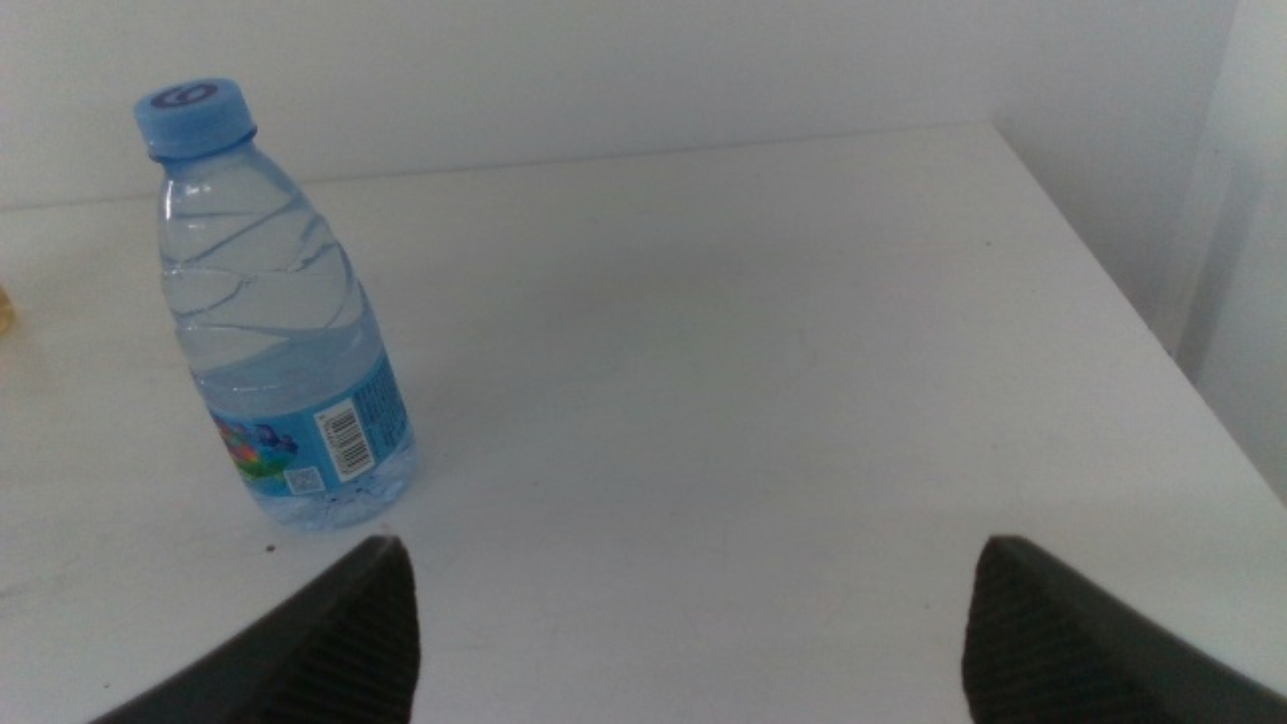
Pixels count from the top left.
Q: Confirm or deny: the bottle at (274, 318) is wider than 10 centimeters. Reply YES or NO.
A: NO
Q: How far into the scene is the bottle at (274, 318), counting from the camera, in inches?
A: Roughly 11.9 inches
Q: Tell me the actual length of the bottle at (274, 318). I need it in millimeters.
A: Roughly 165 millimeters
